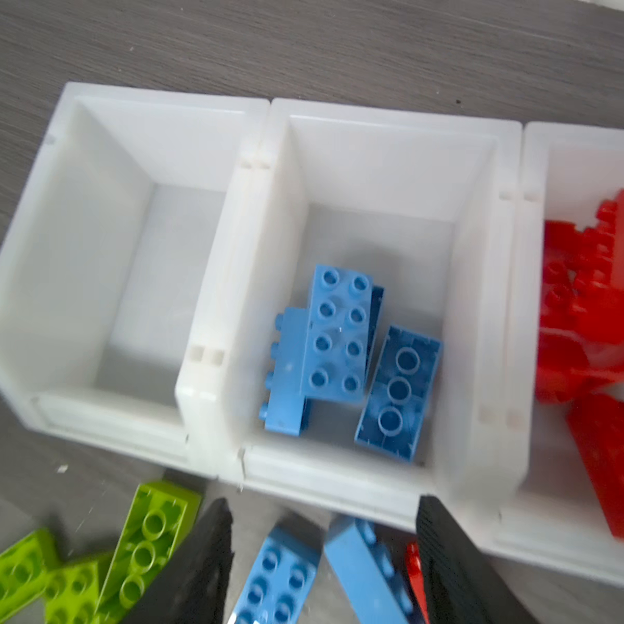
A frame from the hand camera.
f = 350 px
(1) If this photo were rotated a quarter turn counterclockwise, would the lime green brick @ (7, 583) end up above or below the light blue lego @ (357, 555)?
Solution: below
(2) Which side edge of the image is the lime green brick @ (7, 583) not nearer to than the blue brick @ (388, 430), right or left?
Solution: right
